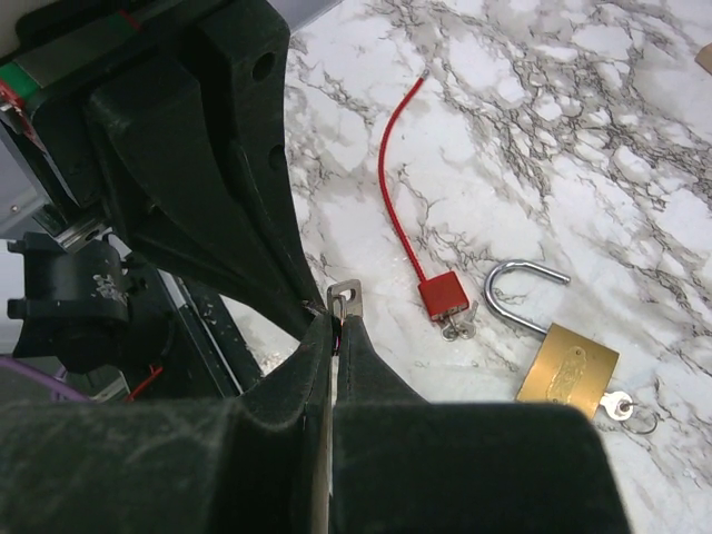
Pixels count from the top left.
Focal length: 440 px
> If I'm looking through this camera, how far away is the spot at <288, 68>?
51.4 centimeters
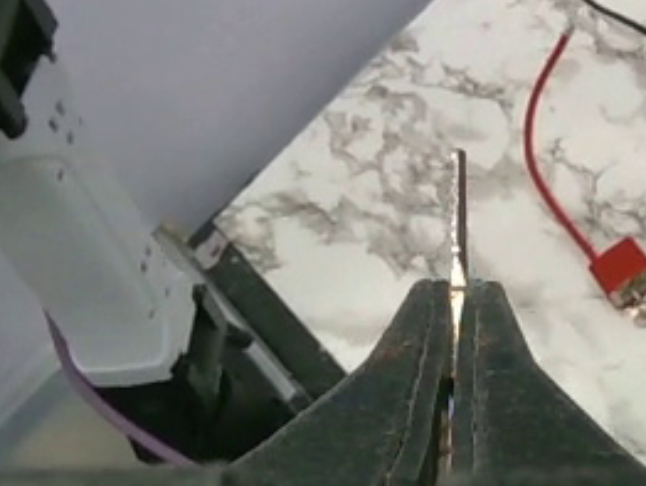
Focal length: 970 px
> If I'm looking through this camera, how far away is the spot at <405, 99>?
81.1 centimeters
